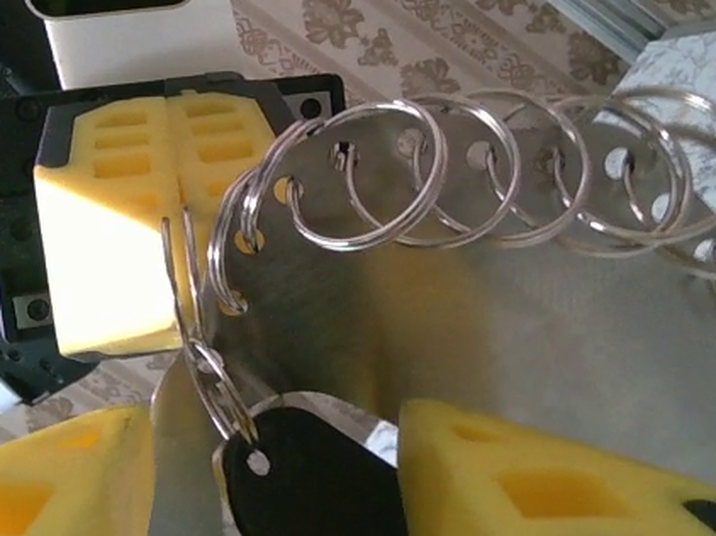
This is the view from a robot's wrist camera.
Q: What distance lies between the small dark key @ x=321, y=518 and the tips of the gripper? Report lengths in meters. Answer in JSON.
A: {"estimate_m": 0.015}
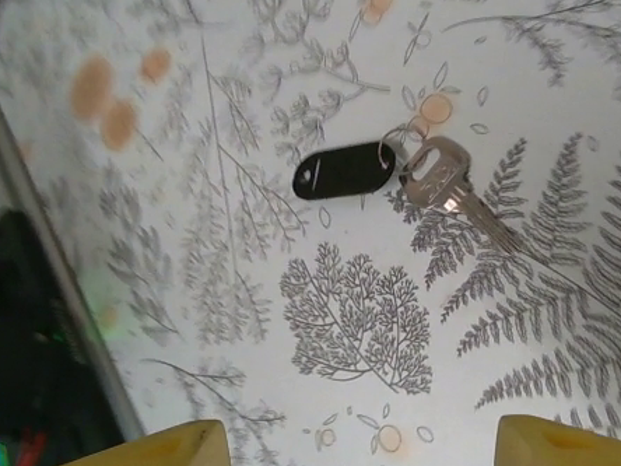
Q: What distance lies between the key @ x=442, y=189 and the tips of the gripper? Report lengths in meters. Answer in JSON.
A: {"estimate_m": 0.121}
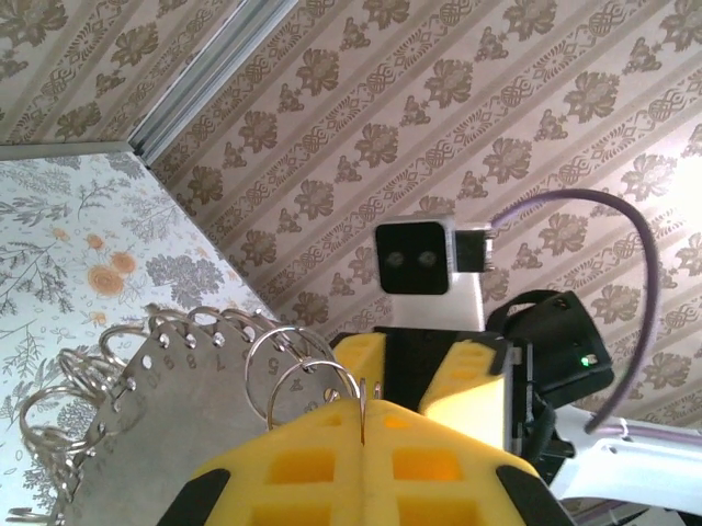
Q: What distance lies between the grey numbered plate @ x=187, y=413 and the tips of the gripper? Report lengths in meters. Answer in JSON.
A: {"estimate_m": 0.051}
